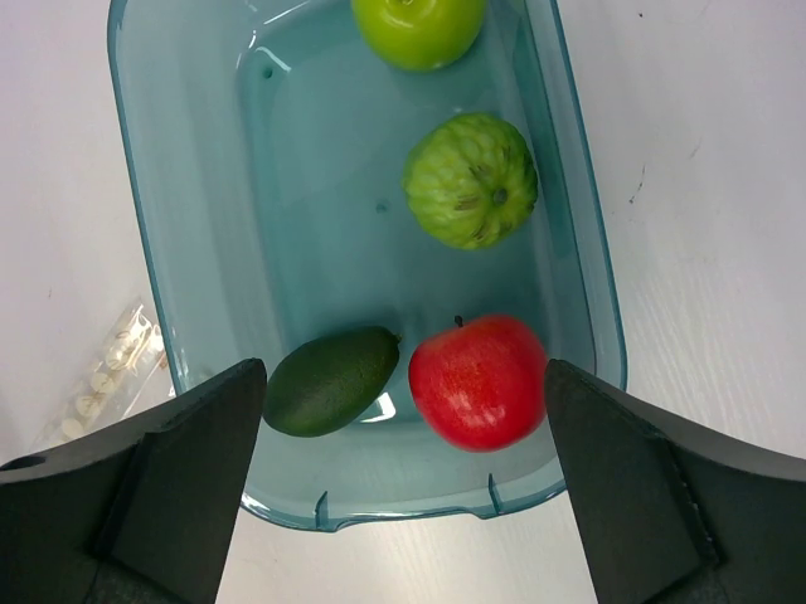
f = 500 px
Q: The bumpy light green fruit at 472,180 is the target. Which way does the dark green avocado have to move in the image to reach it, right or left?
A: right
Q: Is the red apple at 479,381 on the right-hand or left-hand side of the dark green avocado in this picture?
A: right
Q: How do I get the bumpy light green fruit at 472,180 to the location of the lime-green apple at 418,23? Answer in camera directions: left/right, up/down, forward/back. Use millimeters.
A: left by 27 mm / up by 89 mm / forward by 12 mm
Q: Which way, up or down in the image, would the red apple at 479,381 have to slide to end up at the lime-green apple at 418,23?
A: up
